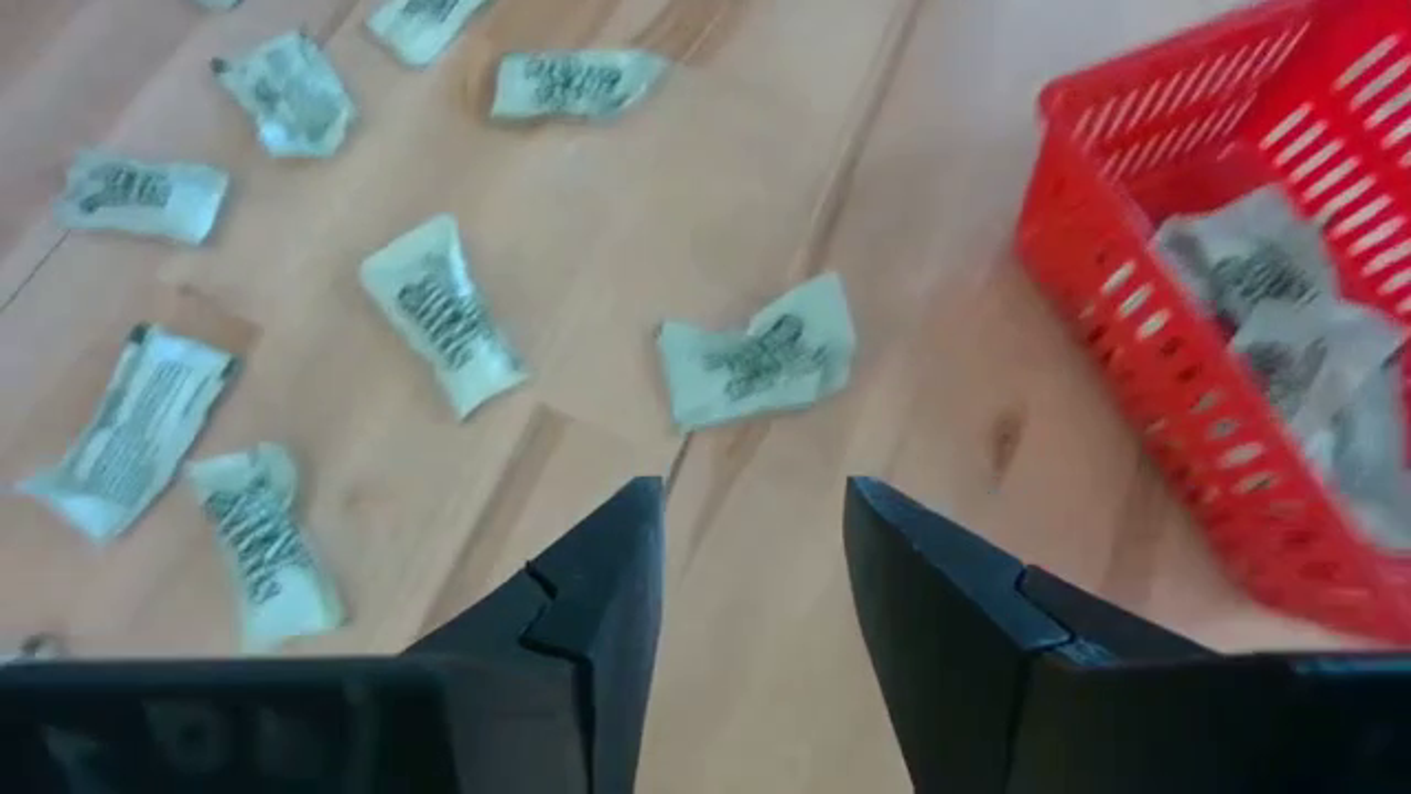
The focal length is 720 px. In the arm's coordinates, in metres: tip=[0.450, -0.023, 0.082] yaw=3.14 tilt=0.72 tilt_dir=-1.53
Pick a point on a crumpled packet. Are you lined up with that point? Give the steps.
Crumpled packet: at (755, 365)
Going straight down, the gripper lands at: (752, 577)
Error right in the image ≈ 0.002 m
Error up in the image ≈ 0.059 m
Image right, in the arm's axes = (cos(yaw), sin(yaw)) = (cos(3.14), sin(3.14)) = (-1.000, 0.002)
Image up, in the arm's axes = (-sin(yaw), cos(yaw)) = (-0.002, -1.000)
Move = error right * image right + error up * image up = 0.002 * (-1.000, 0.002) + 0.059 * (-0.002, -1.000) = (-0.002, -0.059) m
New position = tip + move = (0.450, -0.023) + (-0.002, -0.059) = (0.448, -0.082) m
Distance to move = sqrt((-0.002)^2 + (-0.059)^2) = 0.059 m
Lined up (within 0.02 m)? 0.059 >= 0.02, so no
